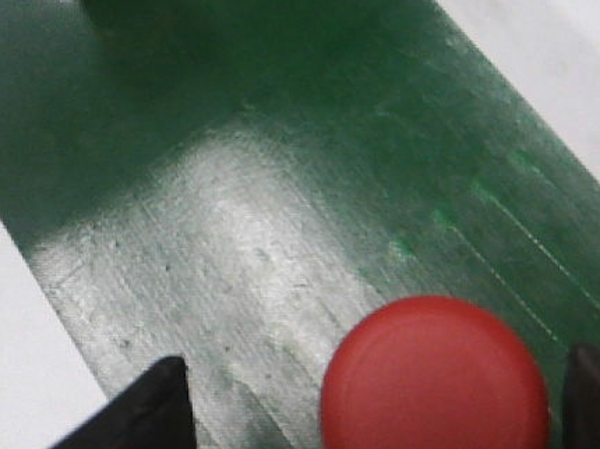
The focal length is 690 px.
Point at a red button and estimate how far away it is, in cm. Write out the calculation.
Position in the image: (436, 406)
Endpoints: (321, 416), (547, 416)
Apparent span = 547 - 321 = 226 px
Physical span ≈ 4.0 cm
Distance from the camera = focal length * physical span / apparent span = 690 * 4.0 / 226 = 12.2 cm
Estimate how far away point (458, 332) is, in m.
0.124
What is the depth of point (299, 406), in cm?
18.6
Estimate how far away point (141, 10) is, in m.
0.223
